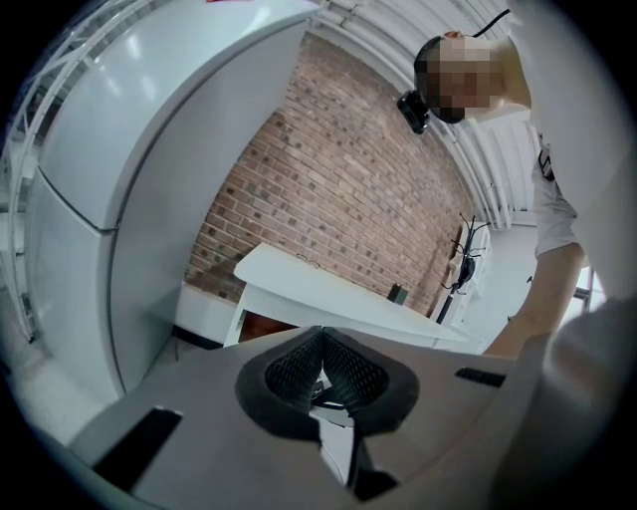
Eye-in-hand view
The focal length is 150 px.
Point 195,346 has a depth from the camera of 68.6cm.
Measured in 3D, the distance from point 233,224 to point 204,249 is 20.5cm.
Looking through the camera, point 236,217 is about 70.8cm away.
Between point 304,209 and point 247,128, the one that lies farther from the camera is point 304,209.
